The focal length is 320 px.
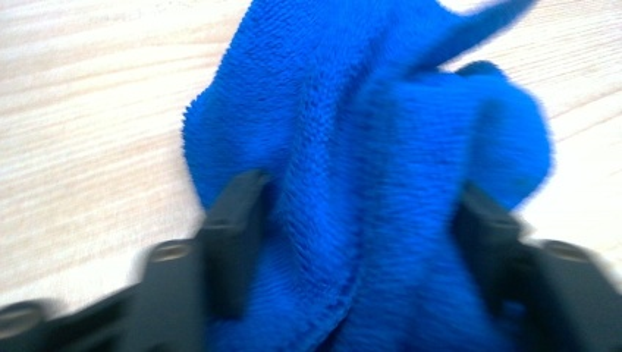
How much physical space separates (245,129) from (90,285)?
2.85 inches

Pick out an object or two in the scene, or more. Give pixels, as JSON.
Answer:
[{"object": "bunched blue cloth", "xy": [367, 169]}]

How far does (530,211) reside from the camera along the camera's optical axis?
0.114 m

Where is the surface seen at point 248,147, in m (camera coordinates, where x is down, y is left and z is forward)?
(-0.009, 0.019, 0.098)

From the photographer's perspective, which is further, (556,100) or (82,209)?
(556,100)

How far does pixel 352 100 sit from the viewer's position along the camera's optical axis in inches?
3.50

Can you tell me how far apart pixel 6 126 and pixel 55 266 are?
2.68 inches

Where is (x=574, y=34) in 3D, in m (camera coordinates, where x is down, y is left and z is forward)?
(-0.073, -0.134, 0.162)

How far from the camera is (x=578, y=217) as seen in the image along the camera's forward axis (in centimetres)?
11.7

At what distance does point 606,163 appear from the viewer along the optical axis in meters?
0.128

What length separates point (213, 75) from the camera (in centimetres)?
14.4

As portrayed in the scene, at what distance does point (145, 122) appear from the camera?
0.132m

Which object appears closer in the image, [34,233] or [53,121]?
[34,233]

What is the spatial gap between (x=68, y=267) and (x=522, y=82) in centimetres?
19.8

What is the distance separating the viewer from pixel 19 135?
12.8cm

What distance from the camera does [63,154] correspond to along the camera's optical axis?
0.125m

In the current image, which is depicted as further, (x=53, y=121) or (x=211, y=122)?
(x=53, y=121)
